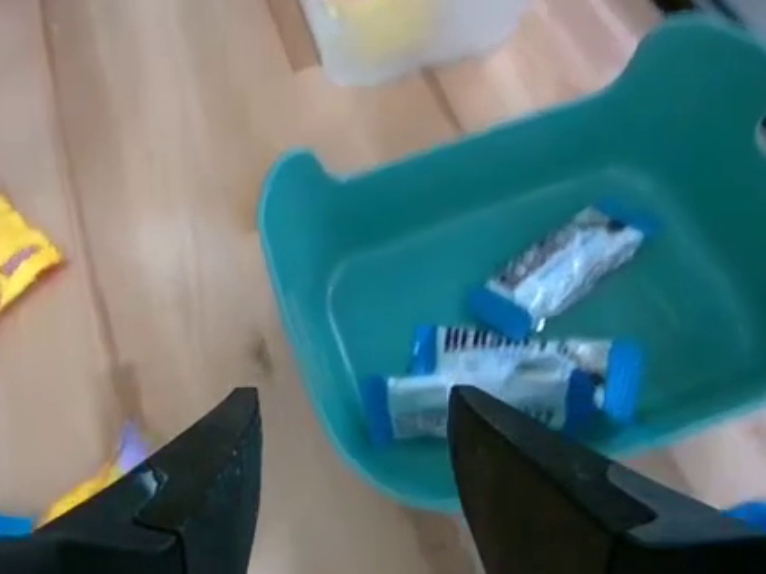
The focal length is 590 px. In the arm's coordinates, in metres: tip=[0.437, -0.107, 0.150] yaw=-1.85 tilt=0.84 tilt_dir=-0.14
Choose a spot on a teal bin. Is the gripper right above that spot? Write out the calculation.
Teal bin: pixel (750, 302)
Where the gripper would land: (387, 492)
Offset right in the picture ≈ 0.155 m
Offset up in the picture ≈ 0.086 m
Picture right, in the arm's axes = (cos(yaw), sin(yaw)) = (cos(-1.85), sin(-1.85)) = (-0.276, -0.961)
Picture up, in the arm's axes = (-sin(yaw), cos(yaw)) = (0.961, -0.276)
Move = offset right * picture right + offset up * picture up = 0.155 * (-0.276, -0.961) + 0.086 * (0.961, -0.276) = (0.040, -0.173) m
Goal = tip + move = (0.437, -0.107) + (0.040, -0.173) = (0.477, -0.280) m
Distance to move = sqrt(0.040^2 + (-0.173)^2) = 0.178 m
Lined up (within 0.02 m)? 0.178 >= 0.02, so no
